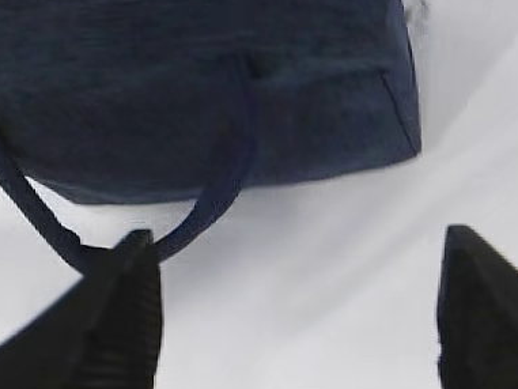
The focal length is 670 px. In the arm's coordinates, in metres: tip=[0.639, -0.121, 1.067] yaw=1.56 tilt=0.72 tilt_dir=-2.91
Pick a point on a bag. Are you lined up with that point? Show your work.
Bag: at (154, 22)
Going straight down, the gripper lands at: (385, 303)
Offset right in the image ≈ -0.071 m
Offset up in the image ≈ 0.100 m
Image right, in the arm's axes = (cos(yaw), sin(yaw)) = (cos(1.56), sin(1.56)) = (0.011, 1.000)
Image up, in the arm's axes = (-sin(yaw), cos(yaw)) = (-1.000, 0.011)
Move = offset right · image right + offset up · image up = -0.071 · (0.011, 1.000) + 0.100 · (-1.000, 0.011) = (-0.101, -0.070) m
Goal = tip + move = (0.639, -0.121) + (-0.101, -0.070) = (0.538, -0.191) m
Distance to move = √((-0.101)² + (-0.070)²) = 0.123 m
Lined up (within 0.02 m)? 0.123 ≥ 0.02, so no
